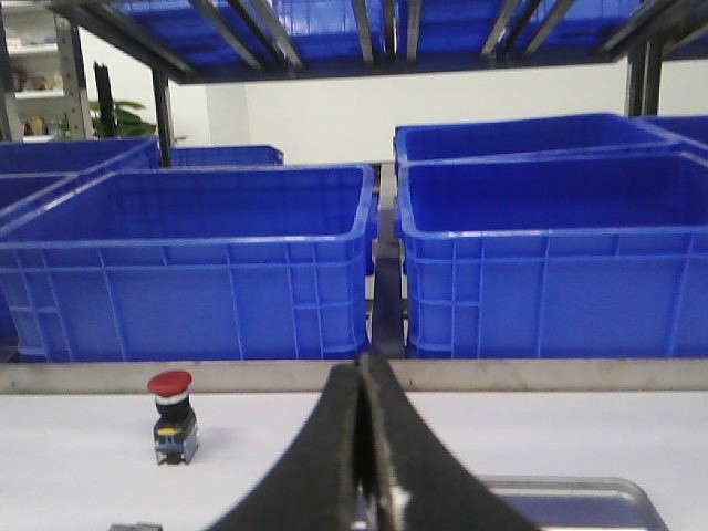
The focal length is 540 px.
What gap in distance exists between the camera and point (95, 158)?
1.19 m

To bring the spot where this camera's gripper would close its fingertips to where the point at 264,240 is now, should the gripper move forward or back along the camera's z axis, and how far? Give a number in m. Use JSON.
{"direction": "forward", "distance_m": 0.448}

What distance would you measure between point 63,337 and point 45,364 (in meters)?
0.04

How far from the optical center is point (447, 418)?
54.6cm

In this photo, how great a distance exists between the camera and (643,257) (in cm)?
54.0

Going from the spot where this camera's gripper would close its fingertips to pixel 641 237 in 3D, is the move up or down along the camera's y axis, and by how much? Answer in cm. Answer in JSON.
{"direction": "up", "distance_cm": 4.7}

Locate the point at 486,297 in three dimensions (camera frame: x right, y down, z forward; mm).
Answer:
(142, 46, 572)

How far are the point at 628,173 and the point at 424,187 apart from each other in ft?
0.98

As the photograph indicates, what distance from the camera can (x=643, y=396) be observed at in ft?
1.87

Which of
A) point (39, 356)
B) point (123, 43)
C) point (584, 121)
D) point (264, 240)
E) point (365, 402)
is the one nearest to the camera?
point (365, 402)

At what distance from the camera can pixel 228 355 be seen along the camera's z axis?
0.62 m

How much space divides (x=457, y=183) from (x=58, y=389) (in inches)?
23.74

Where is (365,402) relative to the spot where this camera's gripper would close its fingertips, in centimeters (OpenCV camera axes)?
(0.0, -0.6, -2.2)

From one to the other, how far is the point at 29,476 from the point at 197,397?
0.566 ft

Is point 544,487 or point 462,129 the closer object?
point 544,487

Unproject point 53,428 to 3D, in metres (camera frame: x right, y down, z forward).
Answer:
(-0.304, 0.180, 0.563)

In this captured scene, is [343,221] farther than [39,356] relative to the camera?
Yes

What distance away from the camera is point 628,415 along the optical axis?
21.15 inches

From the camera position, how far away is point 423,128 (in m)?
1.11

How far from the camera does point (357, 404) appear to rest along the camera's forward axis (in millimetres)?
93

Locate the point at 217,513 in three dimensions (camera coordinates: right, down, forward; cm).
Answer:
(-10.4, 20.3, 42.8)

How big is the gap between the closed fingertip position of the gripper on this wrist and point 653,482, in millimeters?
432

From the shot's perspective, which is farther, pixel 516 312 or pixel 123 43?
pixel 123 43

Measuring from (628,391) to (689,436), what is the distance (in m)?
0.09

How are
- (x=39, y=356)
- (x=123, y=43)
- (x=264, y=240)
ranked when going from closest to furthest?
(x=264, y=240)
(x=39, y=356)
(x=123, y=43)

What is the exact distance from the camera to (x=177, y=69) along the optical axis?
7.577 ft

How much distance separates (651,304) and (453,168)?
35.6cm
